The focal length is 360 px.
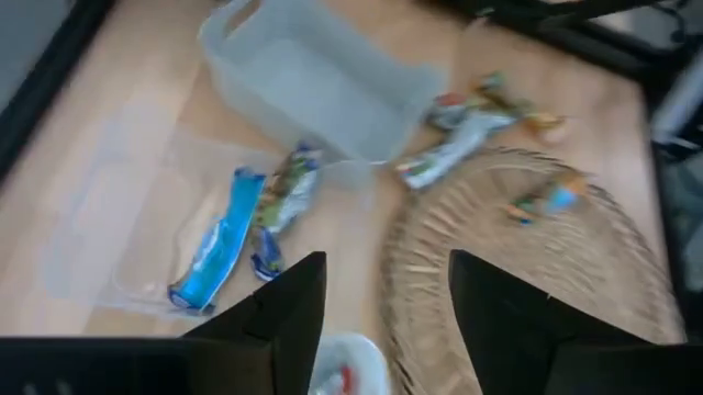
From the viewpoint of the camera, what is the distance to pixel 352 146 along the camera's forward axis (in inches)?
15.41

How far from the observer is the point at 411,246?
369 mm

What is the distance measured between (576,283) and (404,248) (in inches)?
8.40

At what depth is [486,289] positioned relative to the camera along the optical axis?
0.08 m

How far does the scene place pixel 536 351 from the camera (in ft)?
0.21

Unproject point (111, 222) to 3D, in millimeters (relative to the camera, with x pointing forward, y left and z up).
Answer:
(311, 214, -19)

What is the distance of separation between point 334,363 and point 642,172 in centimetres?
51.1

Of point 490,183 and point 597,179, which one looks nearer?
point 490,183

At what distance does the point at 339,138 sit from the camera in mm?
390

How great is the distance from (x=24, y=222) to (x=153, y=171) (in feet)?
0.34

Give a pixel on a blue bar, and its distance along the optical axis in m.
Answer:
(221, 235), 0.303 m

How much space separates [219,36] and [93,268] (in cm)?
23.0

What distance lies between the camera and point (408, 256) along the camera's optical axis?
364 millimetres

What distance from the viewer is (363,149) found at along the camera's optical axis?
1.291 ft

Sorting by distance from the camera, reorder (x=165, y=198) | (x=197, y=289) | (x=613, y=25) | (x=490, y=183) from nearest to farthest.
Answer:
(x=197, y=289)
(x=165, y=198)
(x=490, y=183)
(x=613, y=25)

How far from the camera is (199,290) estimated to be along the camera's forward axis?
0.943ft

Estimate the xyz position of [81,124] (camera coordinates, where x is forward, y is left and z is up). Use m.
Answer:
(0.332, 0.257, 0.072)

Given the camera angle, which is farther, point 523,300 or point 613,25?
point 613,25
